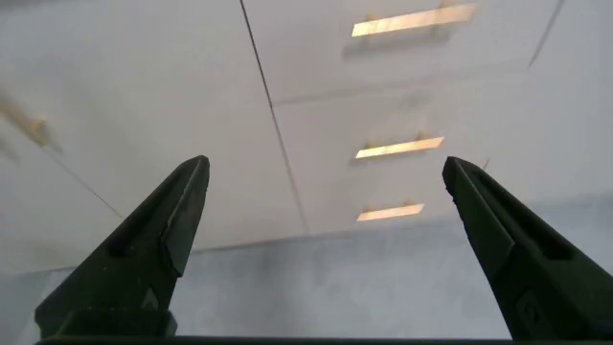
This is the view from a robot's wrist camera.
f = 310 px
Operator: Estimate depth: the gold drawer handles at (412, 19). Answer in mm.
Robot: 415mm
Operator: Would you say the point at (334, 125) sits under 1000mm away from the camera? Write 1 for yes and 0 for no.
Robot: 1
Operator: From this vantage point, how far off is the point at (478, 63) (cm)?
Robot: 49cm
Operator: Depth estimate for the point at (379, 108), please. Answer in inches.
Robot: 21in
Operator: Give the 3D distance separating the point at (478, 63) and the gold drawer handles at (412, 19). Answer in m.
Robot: 0.15m
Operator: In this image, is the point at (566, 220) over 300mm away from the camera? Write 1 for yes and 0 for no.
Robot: 1
